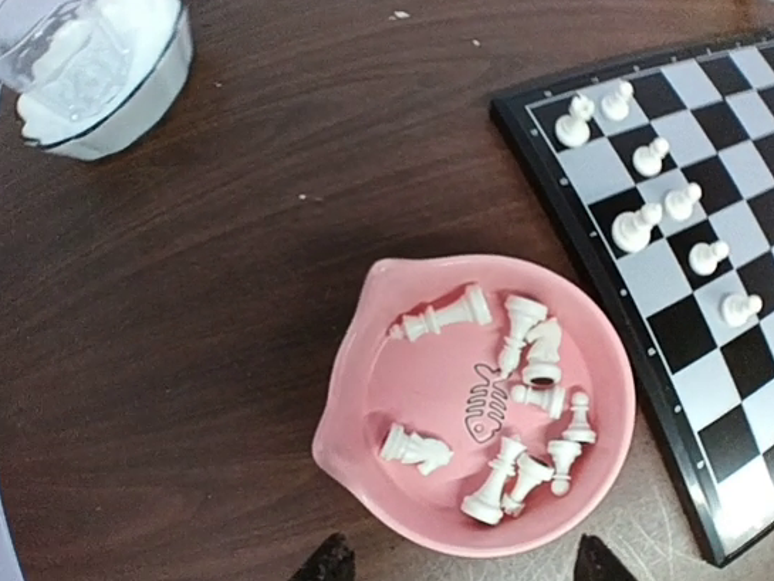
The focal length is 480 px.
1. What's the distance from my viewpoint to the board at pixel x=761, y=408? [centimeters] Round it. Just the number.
21
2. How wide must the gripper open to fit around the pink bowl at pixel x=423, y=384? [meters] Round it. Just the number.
0.13
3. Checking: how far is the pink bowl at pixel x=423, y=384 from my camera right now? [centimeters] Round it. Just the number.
22
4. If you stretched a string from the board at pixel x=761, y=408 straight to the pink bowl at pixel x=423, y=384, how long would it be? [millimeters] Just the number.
176
